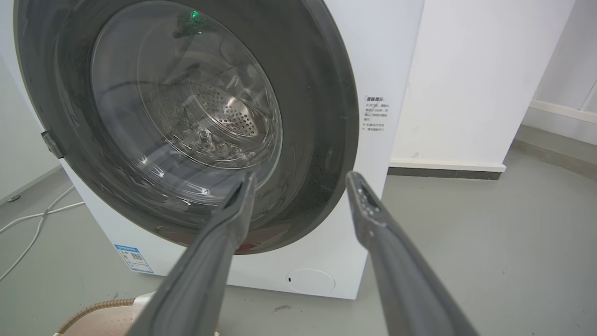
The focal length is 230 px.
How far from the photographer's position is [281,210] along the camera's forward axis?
14.79 inches

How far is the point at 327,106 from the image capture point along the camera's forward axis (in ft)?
0.868

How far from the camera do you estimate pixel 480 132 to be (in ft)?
2.853

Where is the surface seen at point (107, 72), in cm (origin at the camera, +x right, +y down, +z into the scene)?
(-29.2, -14.6, 35.0)

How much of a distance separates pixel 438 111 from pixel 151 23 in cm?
91.5

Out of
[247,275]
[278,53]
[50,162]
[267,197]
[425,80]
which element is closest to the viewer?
[278,53]

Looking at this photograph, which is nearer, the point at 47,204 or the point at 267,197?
the point at 267,197

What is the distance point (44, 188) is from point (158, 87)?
125.3 cm

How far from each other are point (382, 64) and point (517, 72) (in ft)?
2.670

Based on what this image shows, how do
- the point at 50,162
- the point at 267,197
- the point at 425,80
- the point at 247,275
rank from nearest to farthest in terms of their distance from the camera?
the point at 267,197, the point at 247,275, the point at 425,80, the point at 50,162

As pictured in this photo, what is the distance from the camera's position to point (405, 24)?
258 millimetres

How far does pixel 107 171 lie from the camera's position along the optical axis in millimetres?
409

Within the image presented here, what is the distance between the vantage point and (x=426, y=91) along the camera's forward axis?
82.8 centimetres

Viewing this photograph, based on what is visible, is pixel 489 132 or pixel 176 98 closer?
pixel 176 98

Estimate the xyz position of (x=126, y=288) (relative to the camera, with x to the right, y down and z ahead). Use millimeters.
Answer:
(-488, 350, 649)

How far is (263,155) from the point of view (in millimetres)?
398

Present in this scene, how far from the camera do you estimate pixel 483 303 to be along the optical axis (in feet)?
1.851

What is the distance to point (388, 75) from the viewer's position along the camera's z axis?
0.287 m

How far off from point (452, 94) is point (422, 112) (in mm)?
113

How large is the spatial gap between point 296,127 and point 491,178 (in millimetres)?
1075

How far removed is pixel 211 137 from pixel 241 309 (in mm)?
457

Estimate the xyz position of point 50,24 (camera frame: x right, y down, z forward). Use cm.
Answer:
(-32.9, -19.0, 28.9)
